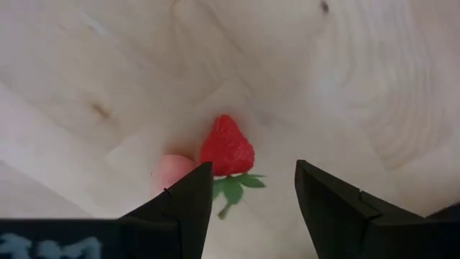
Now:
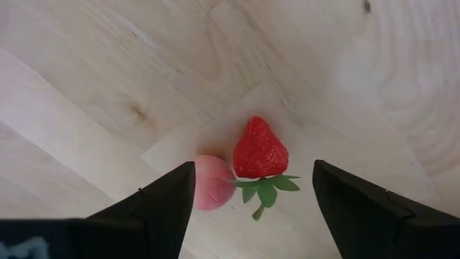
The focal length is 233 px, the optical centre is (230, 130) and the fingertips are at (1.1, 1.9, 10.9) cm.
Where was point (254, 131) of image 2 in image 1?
[222, 129]
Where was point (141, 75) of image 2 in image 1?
[102, 72]
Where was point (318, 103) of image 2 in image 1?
[283, 101]
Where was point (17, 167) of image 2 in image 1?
out of view
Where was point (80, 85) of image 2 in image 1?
[35, 83]
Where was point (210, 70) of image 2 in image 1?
[174, 67]
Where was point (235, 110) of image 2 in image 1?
[200, 107]
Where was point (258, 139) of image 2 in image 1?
[225, 137]
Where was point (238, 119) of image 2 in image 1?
[203, 117]
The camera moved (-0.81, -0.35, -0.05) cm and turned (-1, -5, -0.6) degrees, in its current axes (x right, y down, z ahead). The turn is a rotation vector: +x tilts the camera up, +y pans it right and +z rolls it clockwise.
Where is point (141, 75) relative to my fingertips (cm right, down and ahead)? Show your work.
Same point in image 1: (102, 72)
Lens distortion: small
With the camera's turn undone = (102, 72) rotated by (1, 5, 0.6) degrees = (127, 69)
Parallax in x = 127 - 141 = -14 px
Pixels from centre = 127 - 230 = -103 px
Depth = (focal length × move right - pixels from centre × move ahead) / parallax = (233 × (-0.81) - (-103) × (-0.05)) / (-14) = (-188.73 - 5.15) / (-14) = -193.88 / (-14) = 13.8 cm
Right of the camera = (x - centre x) × depth / focal length = (141 - 230) × 13.8 / 233 = -5.3 cm
Down from the camera = (y - centre y) × depth / focal length = (75 - 130) × 13.8 / 233 = -3.3 cm
From the fingertips = (right, down, depth) - fingertips = (-5.3, -3.3, 13.8) - (1.1, 1.9, 10.9) = (-6.4, -5.2, 2.9) cm
If I closed now, would that point be between the fingertips? no
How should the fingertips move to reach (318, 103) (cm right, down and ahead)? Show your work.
Same point in image 1: (283, 101)
Lens distortion: small
With the camera's turn undone = (283, 101) rotated by (1, 5, 0.6) degrees = (305, 97)
Parallax in x = 305 - 318 = -13 px
Pixels from centre = 305 - 230 = 75 px
Depth = (focal length × move right - pixels from centre × move ahead) / parallax = (233 × (-0.81) - 75 × (-0.05)) / (-13) = (-188.73 - (-3.75)) / (-13) = -184.98 / (-13) = 14.2 cm
Right of the camera = (x - centre x) × depth / focal length = (318 - 230) × 14.2 / 233 = 5.4 cm
Down from the camera = (y - centre y) × depth / focal length = (103 - 130) × 14.2 / 233 = -1.6 cm
From the fingertips = (right, down, depth) - fingertips = (5.4, -1.6, 14.2) - (1.1, 1.9, 10.9) = (4.3, -3.5, 3.3) cm
If I closed now, would that point be between the fingertips? no
